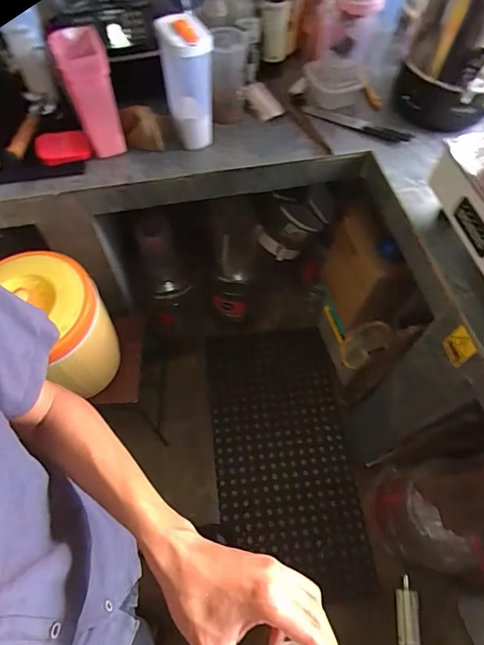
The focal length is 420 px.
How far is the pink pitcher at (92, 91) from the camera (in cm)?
90.8
